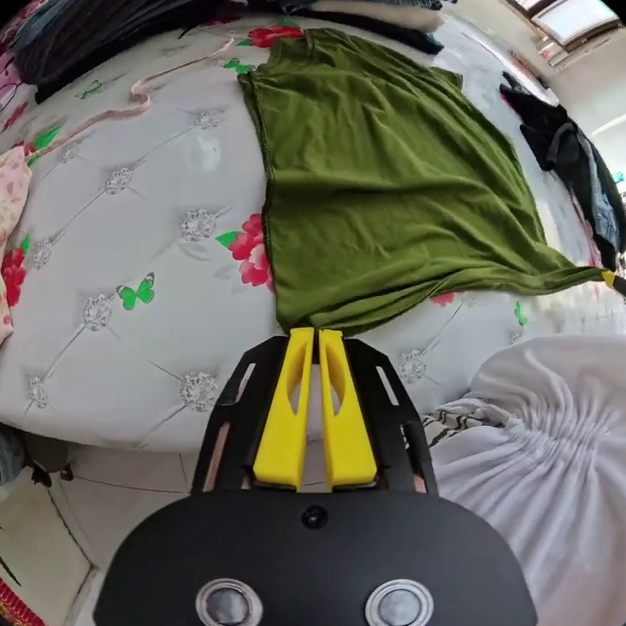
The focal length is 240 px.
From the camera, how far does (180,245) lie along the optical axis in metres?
0.22

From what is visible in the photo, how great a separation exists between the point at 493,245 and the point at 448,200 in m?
0.10

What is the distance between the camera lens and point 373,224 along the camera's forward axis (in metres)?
0.27

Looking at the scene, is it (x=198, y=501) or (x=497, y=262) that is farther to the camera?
(x=497, y=262)

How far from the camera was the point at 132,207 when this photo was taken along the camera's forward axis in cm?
21.3

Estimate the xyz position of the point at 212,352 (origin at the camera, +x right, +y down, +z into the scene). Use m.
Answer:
(-0.096, 0.036, 0.215)

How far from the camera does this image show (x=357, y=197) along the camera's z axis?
10.54 inches

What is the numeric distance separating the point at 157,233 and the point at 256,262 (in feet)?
0.37

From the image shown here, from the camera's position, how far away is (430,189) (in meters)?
0.29

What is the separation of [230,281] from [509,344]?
40.5 centimetres

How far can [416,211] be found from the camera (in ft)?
0.93

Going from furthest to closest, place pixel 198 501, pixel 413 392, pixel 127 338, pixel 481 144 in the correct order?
1. pixel 481 144
2. pixel 413 392
3. pixel 127 338
4. pixel 198 501

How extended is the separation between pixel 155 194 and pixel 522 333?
565 millimetres

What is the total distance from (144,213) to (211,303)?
0.13 meters

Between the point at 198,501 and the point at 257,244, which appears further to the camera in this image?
the point at 257,244

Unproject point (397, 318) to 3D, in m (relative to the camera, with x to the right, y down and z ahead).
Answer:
(0.094, 0.005, 0.259)

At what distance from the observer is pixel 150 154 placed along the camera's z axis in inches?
8.70

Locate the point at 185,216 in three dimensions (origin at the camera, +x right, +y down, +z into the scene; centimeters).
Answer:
(-13.6, -10.4, 22.6)

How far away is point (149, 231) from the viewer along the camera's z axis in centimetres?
21.6

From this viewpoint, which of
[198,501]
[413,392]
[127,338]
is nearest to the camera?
[198,501]

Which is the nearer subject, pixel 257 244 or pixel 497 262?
pixel 257 244

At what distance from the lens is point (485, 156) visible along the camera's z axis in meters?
0.33

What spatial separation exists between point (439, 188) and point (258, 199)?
0.820 feet
